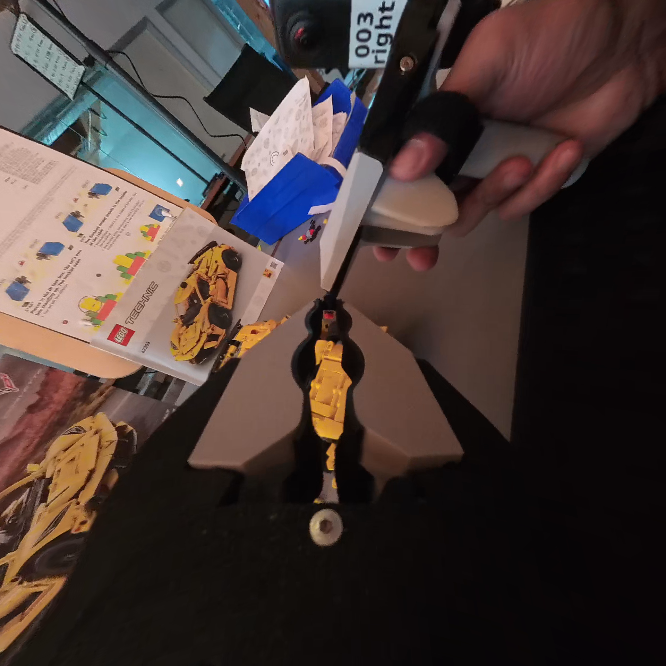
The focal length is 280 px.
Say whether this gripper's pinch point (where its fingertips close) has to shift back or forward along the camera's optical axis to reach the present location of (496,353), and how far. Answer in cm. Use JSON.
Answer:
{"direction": "forward", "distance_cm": 2.2}

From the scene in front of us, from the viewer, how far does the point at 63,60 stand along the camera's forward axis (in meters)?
1.750

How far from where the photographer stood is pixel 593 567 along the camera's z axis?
0.096 metres

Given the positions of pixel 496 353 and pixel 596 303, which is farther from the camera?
pixel 496 353

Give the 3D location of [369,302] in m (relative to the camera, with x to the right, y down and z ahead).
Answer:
(0.038, -0.031, 0.293)

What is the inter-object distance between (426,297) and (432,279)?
0.76 inches

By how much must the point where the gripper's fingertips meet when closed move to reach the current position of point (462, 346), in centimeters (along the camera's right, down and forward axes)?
(8.9, 2.4, 4.1)

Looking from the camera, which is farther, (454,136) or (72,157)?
(72,157)

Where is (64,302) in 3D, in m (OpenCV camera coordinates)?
(-0.411, -0.046, 0.428)

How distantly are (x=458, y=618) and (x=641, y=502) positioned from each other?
10.5 cm

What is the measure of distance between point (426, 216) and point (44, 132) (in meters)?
5.014

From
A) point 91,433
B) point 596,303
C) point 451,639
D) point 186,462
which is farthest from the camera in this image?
point 91,433

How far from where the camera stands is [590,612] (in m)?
0.044

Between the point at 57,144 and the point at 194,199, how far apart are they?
1619mm

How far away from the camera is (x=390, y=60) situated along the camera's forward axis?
117 mm

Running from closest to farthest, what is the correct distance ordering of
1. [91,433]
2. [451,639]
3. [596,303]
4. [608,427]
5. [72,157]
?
[451,639] < [608,427] < [596,303] < [91,433] < [72,157]

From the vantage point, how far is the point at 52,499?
0.374 m

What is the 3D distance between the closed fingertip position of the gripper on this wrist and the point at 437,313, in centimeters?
10.9

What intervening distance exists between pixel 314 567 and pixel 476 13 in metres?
0.242

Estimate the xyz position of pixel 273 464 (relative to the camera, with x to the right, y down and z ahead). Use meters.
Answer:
(-0.014, 0.031, 0.066)

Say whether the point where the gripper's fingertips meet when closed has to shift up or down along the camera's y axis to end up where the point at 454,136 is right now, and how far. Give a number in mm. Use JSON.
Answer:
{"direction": "up", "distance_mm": 72}

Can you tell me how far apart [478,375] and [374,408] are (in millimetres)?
127

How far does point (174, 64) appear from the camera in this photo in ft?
12.558

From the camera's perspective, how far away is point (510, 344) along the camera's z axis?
0.171 m

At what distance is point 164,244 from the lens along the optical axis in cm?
45.7

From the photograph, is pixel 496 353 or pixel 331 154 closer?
pixel 496 353

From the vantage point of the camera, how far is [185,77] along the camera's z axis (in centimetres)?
390.7
